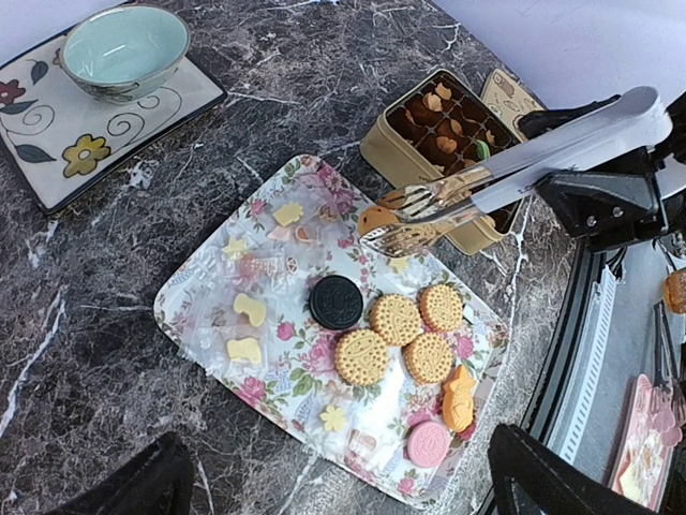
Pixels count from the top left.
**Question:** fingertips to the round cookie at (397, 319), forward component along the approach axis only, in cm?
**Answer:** Approx. 20.7 cm

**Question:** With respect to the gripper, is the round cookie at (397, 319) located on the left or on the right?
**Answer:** Right

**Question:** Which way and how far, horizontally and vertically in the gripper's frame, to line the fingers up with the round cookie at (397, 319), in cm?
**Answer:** 5.2 cm right; 9.0 cm down

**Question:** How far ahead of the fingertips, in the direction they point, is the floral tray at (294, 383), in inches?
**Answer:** Approx. 6.0 in

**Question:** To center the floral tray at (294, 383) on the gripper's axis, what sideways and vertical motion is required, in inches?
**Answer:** 1.4 in left; 4.5 in down

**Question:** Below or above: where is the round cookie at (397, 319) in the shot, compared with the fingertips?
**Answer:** Above

